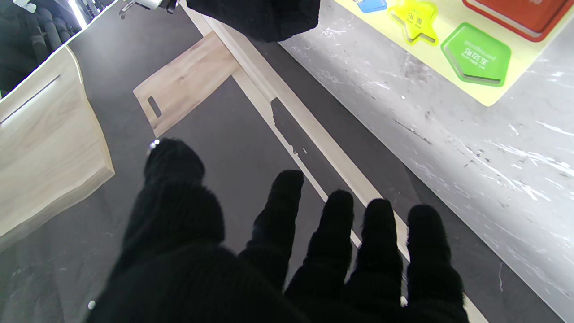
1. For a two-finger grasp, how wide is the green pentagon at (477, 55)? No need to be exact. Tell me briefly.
Roughly 0.05 m.
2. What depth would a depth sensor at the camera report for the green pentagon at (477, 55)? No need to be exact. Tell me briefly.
Depth: 0.16 m.
